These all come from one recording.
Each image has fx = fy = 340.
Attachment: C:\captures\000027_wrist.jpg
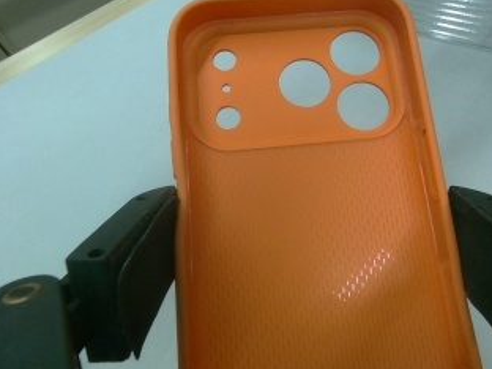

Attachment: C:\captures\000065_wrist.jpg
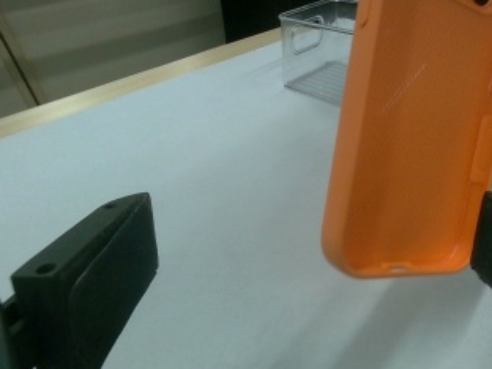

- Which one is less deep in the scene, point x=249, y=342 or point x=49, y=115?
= point x=249, y=342
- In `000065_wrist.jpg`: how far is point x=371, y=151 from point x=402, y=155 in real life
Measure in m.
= 0.016
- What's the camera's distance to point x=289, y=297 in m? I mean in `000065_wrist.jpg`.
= 0.181
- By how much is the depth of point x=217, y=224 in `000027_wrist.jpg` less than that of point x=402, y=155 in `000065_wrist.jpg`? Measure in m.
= 0.028
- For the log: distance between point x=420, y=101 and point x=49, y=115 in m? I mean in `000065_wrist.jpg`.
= 0.412
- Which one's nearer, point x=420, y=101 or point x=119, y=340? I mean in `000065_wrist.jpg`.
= point x=420, y=101
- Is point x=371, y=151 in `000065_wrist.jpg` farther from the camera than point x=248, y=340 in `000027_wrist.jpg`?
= Yes
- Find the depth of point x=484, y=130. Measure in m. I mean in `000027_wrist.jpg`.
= 0.184
